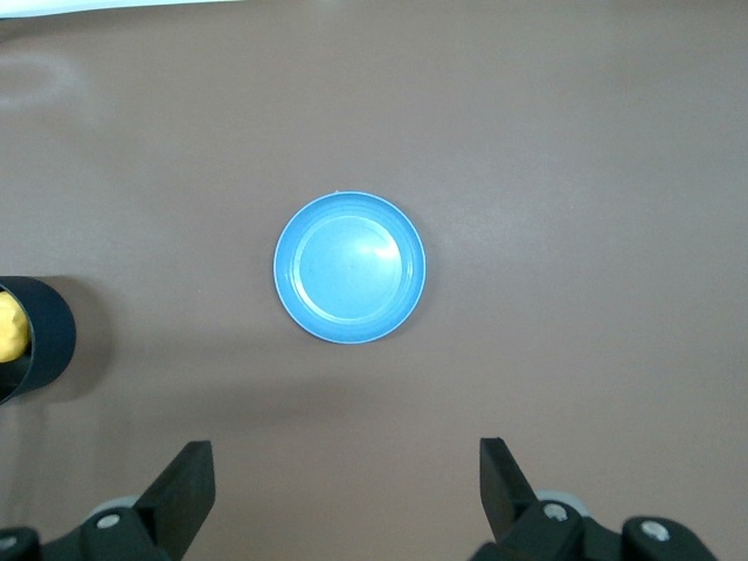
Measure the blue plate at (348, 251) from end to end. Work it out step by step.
Physical span ≈ 19.8 cm
Opposite edges: (350, 192), (350, 343)
Span in pixels = 343 - 192 = 151 px
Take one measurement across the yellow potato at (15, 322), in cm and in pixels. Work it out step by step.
Physical span ≈ 7.8 cm
Opposite edges: (15, 300), (15, 359)
Span in pixels = 359 - 300 = 59 px
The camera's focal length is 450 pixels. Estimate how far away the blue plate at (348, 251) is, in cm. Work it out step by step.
Depth = focal length * physical span / span in pixels = 450 * 19.8 / 151 = 59.0 cm
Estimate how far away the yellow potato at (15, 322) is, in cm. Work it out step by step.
Depth = focal length * physical span / span in pixels = 450 * 7.8 / 59 = 59.5 cm
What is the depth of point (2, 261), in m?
0.62
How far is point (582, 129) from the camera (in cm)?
59.8
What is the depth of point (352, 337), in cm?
59.6
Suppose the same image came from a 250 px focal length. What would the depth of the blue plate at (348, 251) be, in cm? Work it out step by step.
Depth = focal length * physical span / span in pixels = 250 * 19.8 / 151 = 32.8 cm
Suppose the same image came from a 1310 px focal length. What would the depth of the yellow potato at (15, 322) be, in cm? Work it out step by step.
Depth = focal length * physical span / span in pixels = 1310 * 7.8 / 59 = 173.2 cm
